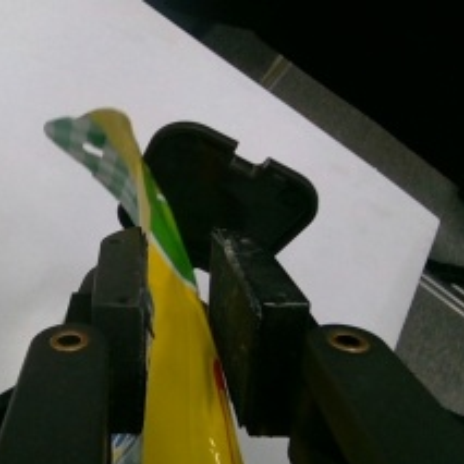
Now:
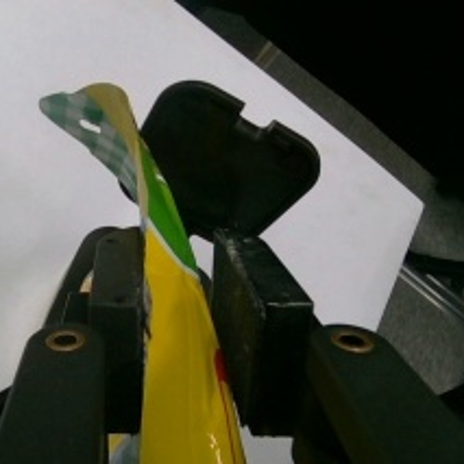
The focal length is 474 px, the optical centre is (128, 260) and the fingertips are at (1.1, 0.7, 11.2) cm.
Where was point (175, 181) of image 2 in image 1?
[175, 203]
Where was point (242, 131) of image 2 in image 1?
[237, 169]
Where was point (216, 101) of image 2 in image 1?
[210, 141]
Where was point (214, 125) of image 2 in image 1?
[209, 163]
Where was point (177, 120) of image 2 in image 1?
[172, 159]
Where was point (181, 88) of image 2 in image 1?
[174, 129]
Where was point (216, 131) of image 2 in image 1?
[211, 168]
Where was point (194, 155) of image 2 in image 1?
[191, 192]
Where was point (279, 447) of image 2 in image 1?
[280, 459]
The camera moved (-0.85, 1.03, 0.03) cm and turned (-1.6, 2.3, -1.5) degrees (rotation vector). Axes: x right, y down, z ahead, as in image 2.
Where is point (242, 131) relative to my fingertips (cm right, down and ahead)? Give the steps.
In image 1: (237, 169)
Lens distortion: small
Corrected for the turn = (237, 169) rotated by (1.6, -2.3, 1.5) degrees = (220, 159)
Shift in y = 159 − 131 = 28 px
Pixels from centre = 159 − 260 = -101 px
Depth = (focal length × move down − pixels from centre × move ahead) ÷ shift = (474 × 1.03 − (-101) × 0.03) ÷ 28 = (488.22 − (-3.03)) ÷ 28 = 491.25 ÷ 28 = 17.5 cm
Right of the camera = (x − centre x) × depth ÷ focal length = (242 − 128) × 17.5 ÷ 474 = 4.2 cm
Down from the camera = (y − centre y) × depth ÷ focal length = (131 − 260) × 17.5 ÷ 474 = -4.8 cm
Offset = (right, down, depth) − fingertips = (4.2, -4.8, 17.5) − (1.1, 0.7, 11.2) = (3.1, -5.5, 6.3) cm
Between the fingers? no
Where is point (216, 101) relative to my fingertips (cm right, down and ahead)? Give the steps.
In image 1: (210, 141)
Lens distortion: small
Corrected for the turn = (210, 141) rotated by (1.6, -2.3, 1.5) degrees = (194, 130)
Shift in y = 130 − 101 = 29 px
Pixels from centre = 130 − 260 = -130 px
Depth = (focal length × move down − pixels from centre × move ahead) ÷ shift = (474 × 1.03 − (-130) × 0.03) ÷ 29 = (488.22 − (-3.9)) ÷ 29 = 492.12 ÷ 29 = 17.0 cm
Right of the camera = (x − centre x) × depth ÷ focal length = (216 − 128) × 17.0 ÷ 474 = 3.2 cm
Down from the camera = (y − centre y) × depth ÷ focal length = (101 − 260) × 17.0 ÷ 474 = -5.7 cm
Offset = (right, down, depth) − fingertips = (3.2, -5.7, 17.0) − (1.1, 0.7, 11.2) = (2.1, -6.4, 5.8) cm
Between the fingers? no
